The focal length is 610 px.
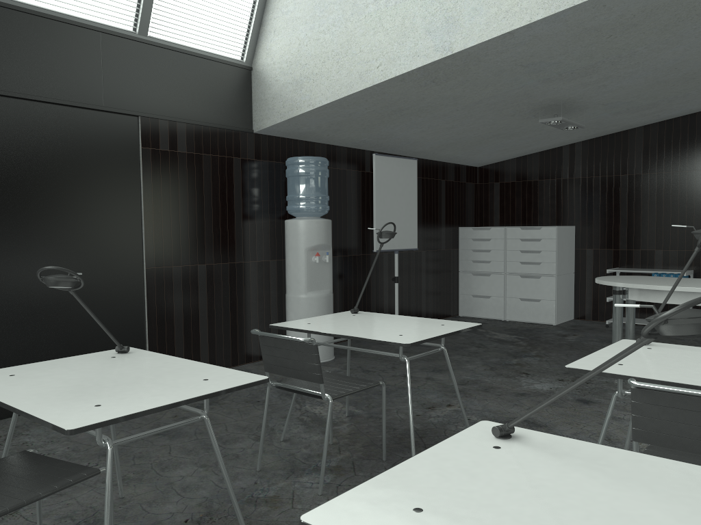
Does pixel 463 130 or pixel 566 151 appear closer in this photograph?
pixel 463 130

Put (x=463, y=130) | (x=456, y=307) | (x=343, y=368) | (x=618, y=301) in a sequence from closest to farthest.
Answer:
(x=618, y=301), (x=343, y=368), (x=463, y=130), (x=456, y=307)

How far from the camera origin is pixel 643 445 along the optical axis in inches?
127

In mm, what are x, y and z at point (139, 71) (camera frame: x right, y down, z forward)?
(-1520, -1381, 4383)

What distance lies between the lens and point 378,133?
5.78 metres

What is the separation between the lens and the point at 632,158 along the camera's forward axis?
7.04 m

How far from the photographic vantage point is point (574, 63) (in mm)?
4481

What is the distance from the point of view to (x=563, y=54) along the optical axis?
4.25 meters

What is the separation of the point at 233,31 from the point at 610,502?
4755 millimetres

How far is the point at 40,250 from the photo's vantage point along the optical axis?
387 cm

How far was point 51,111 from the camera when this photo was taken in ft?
12.8

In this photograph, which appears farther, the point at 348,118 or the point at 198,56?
the point at 348,118

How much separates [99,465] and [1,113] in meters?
2.21

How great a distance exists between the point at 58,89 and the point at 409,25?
2364 millimetres

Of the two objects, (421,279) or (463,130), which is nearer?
(463,130)

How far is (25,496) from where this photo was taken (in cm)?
173

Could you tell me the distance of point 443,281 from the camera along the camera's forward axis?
7.67m

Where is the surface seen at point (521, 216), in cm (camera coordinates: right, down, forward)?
(223, -60, 793)

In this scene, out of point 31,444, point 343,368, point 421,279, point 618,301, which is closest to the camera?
point 31,444

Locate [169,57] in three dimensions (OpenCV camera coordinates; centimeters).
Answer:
(-136, -154, 457)

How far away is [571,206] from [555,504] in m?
6.91

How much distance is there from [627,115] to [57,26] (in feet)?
17.6

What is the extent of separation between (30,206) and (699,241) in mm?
3683
